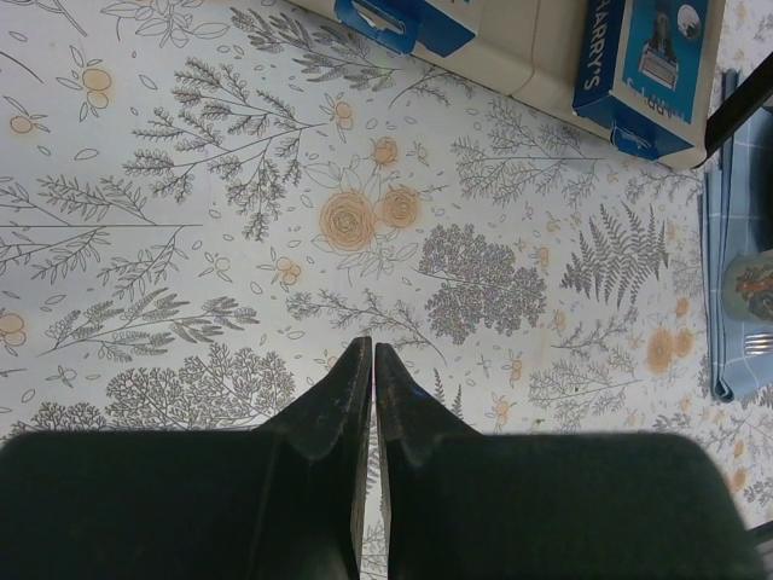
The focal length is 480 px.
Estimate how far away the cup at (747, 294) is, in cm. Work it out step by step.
Physical span ≈ 7.0 cm
Endpoints: (747, 256), (747, 320)
Span in pixels = 320 − 256 = 64 px
Depth = focal length × physical span ÷ span in pixels = 480 × 7.0 ÷ 64 = 52.5 cm
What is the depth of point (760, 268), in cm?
49.5
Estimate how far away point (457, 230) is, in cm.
35.3
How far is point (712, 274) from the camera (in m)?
0.511
